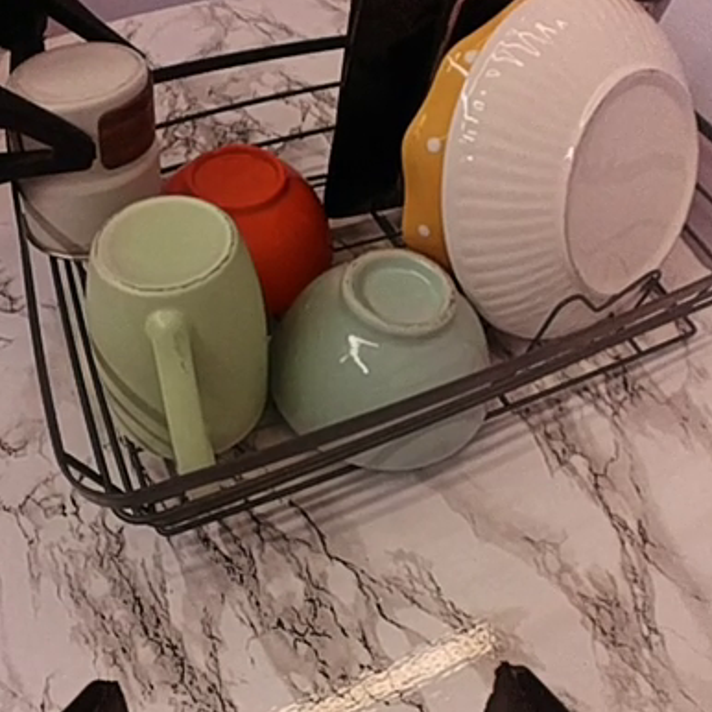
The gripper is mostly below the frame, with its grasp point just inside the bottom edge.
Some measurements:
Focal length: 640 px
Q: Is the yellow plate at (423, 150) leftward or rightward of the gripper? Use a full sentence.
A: To grasp the yellow plate, the jaws have to slide right.
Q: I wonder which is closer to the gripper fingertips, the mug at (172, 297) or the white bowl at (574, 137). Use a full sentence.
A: The jaws are nearer to one of the mug at (172, 297) and the white bowl at (574, 137), namely the mug.
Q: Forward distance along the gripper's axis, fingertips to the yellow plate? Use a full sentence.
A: Counting only the direction the gripper points, the yellow plate is ahead of the jaw tips by 23.6 cm.
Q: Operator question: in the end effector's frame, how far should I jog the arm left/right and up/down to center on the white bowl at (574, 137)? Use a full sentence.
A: Aligning the claw with the white bowl at (574, 137) in the gripper's own frame takes 12.0 cm right and 7.7 cm up.
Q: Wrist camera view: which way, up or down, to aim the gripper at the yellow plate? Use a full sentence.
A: In image space, the end effector points at the yellow plate after moving up.
